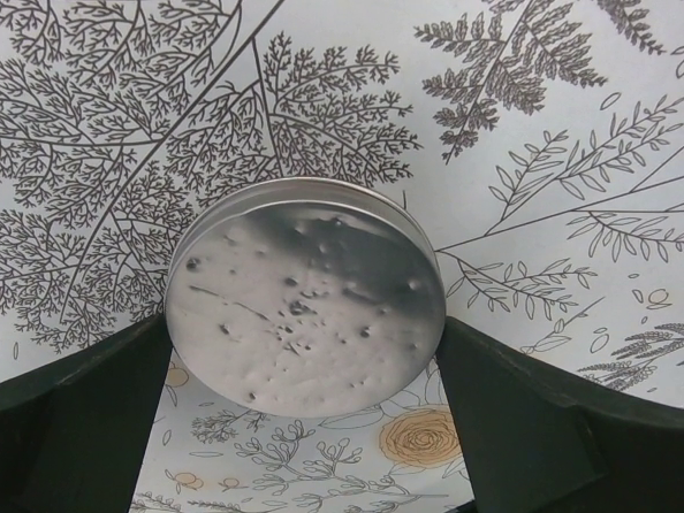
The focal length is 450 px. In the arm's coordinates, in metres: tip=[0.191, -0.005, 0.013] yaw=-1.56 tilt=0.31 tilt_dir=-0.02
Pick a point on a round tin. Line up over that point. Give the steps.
Round tin: pixel (306, 301)
Going straight down, the gripper lands at: (302, 325)
Error right in the picture ~ 0.001 m
Error up in the picture ~ 0.019 m
Picture right, in the arm's axes = (cos(yaw), sin(yaw)) = (cos(-1.56), sin(-1.56)) = (0.011, -1.000)
Picture up, in the arm's axes = (-sin(yaw), cos(yaw)) = (1.000, 0.011)
Move = error right * picture right + error up * picture up = 0.001 * (0.011, -1.000) + 0.019 * (1.000, 0.011) = (0.019, -0.001) m
Target = tip + move = (0.191, -0.005) + (0.019, -0.001) = (0.210, -0.006) m
Length of the move = sqrt(0.019**2 + (-0.001)**2) = 0.019 m
Lined up already (within 0.02 m)? 0.019 < 0.02, so yes
